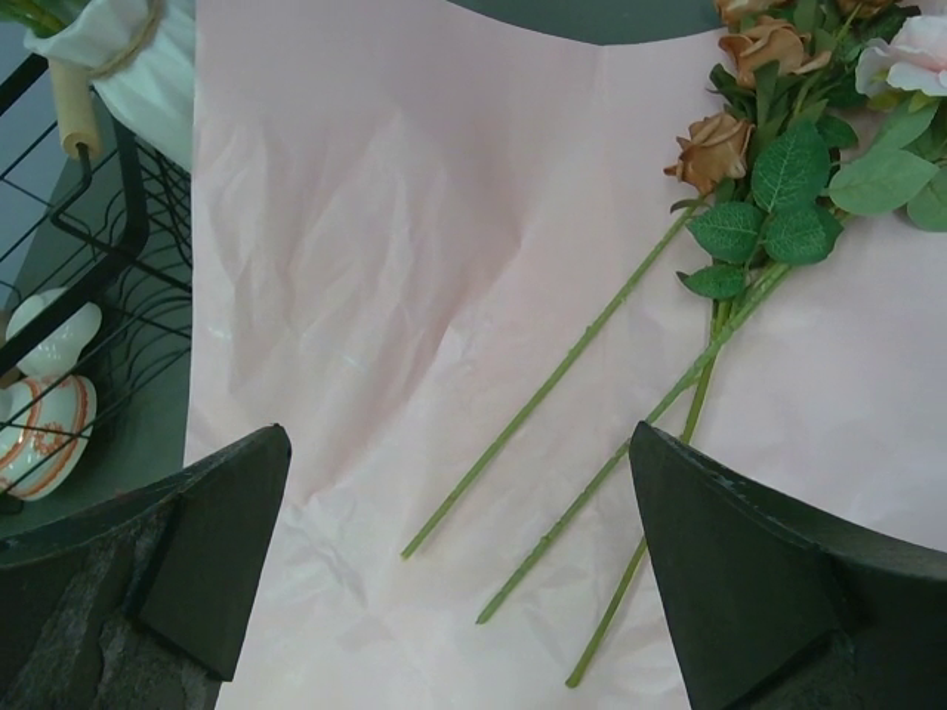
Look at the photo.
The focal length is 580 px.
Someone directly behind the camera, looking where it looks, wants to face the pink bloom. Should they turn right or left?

right

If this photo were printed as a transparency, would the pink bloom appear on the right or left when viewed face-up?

right

